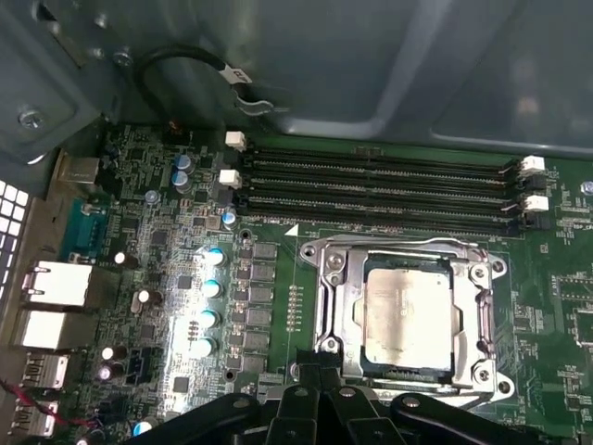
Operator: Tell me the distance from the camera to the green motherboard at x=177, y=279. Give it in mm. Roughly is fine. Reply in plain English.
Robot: 179mm from the camera.
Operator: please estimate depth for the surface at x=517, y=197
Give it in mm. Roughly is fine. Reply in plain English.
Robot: Looks like 182mm.
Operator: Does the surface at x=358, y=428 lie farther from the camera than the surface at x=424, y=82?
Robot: no
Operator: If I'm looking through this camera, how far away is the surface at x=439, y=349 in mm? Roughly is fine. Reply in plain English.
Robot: Looks like 166mm.
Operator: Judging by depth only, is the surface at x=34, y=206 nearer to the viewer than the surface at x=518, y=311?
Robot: yes
